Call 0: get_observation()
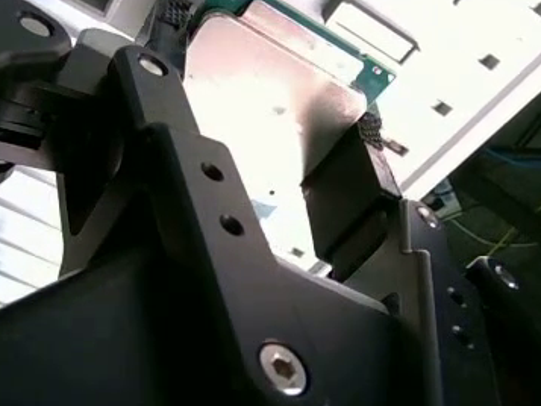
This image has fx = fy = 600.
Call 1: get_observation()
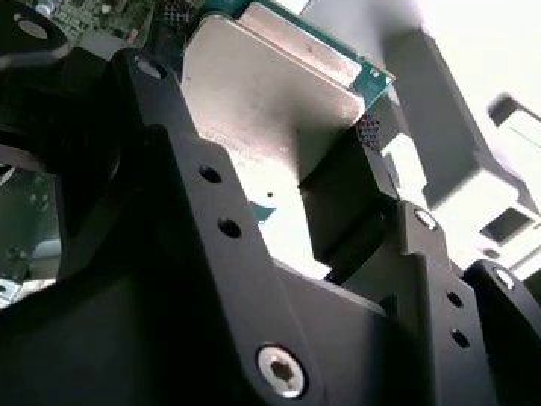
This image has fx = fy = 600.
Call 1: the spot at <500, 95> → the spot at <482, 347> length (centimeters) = 32.9
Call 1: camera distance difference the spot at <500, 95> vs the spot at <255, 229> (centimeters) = 30.9
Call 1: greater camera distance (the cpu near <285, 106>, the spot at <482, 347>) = cpu near <285, 106>
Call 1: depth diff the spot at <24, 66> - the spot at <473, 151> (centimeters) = -17.0
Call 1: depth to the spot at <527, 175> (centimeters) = 44.6
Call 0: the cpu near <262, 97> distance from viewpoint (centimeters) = 14.7
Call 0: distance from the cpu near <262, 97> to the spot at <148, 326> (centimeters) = 8.5
